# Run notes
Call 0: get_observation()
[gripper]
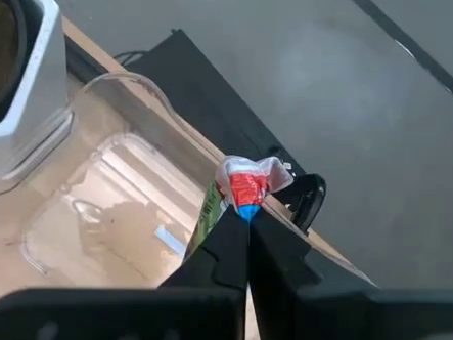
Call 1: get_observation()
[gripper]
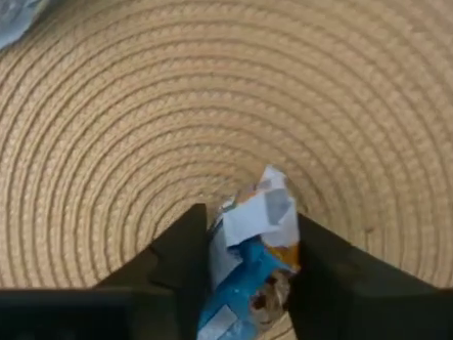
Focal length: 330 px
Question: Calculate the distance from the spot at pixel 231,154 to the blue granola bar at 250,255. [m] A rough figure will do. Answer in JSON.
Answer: {"value_m": 0.04}

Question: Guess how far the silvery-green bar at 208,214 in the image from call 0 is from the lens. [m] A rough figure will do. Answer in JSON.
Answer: {"value_m": 0.12}

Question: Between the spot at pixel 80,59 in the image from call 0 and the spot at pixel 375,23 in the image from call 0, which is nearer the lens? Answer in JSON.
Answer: {"value": "spot at pixel 80,59 in the image from call 0"}

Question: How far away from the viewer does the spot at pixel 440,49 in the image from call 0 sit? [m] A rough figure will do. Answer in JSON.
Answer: {"value_m": 1.65}

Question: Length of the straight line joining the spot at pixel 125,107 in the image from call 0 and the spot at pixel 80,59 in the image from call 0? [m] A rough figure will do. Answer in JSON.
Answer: {"value_m": 0.05}

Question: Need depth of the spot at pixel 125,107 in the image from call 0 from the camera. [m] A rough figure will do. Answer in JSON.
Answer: {"value_m": 0.30}

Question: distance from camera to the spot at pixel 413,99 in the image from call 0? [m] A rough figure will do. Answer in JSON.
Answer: {"value_m": 1.55}

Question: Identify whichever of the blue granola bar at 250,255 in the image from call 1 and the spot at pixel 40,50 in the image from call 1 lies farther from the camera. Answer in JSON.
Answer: {"value": "spot at pixel 40,50 in the image from call 1"}

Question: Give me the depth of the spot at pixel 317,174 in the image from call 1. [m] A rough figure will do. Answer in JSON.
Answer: {"value_m": 0.10}

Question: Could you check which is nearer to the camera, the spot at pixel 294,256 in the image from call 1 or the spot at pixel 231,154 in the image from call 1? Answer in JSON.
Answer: {"value": "spot at pixel 294,256 in the image from call 1"}

